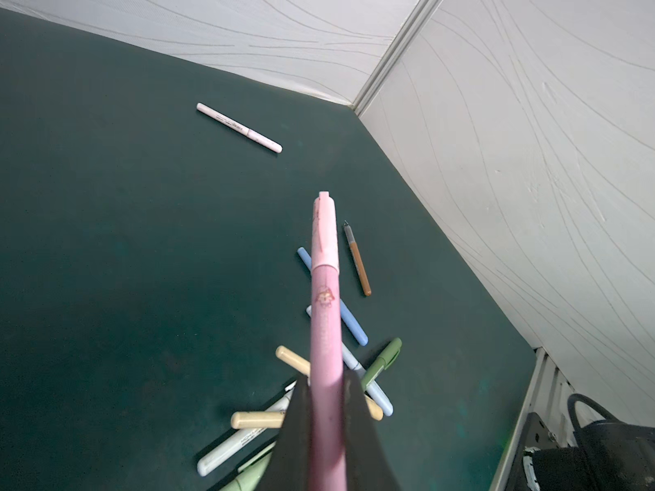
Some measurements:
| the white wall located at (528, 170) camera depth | 0.578m. |
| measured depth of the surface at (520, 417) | 0.443m. |
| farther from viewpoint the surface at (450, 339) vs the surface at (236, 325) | The surface at (450, 339). |
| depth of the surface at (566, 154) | 0.534m. |
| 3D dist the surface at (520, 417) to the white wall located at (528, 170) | 0.433m. |
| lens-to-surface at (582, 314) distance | 0.561m. |
